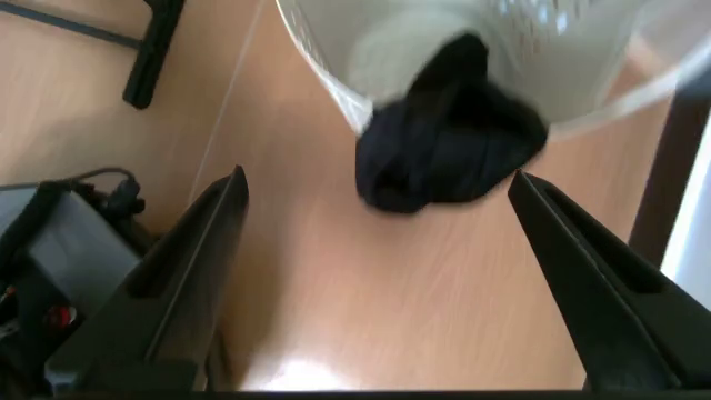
| point column 482, row 320 range from camera (centimetres) | 66.1 |
| point column 333, row 308 z distance from camera (centimetres) | 68.2 |
| point column 333, row 128 z-depth (centimetres) | 71.0 |
| Distance (point column 259, row 318, point column 446, row 299) (centimetres) | 35.3 |
| depth reading for point column 259, row 318 (centimetres) | 69.1 |
